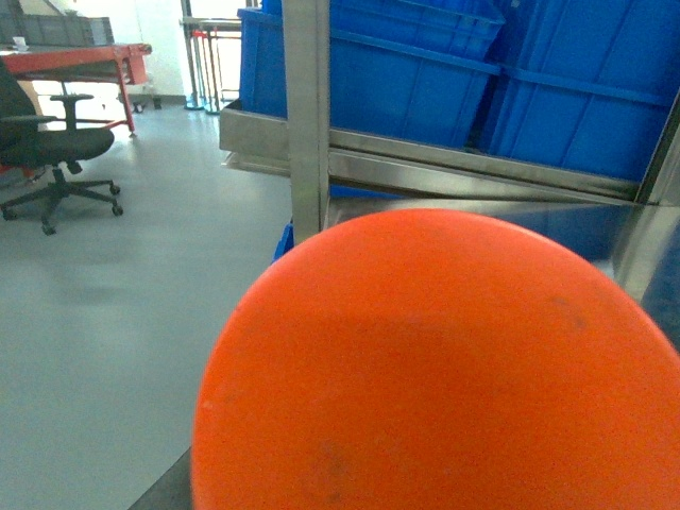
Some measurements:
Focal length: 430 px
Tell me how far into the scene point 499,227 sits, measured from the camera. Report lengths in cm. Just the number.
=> 8.6
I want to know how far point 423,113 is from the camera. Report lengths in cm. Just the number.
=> 81.5
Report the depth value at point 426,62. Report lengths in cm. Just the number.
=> 76.8
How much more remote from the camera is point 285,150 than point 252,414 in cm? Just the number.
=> 67.8
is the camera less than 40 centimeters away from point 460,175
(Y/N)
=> N
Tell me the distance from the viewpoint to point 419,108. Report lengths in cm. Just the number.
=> 81.2
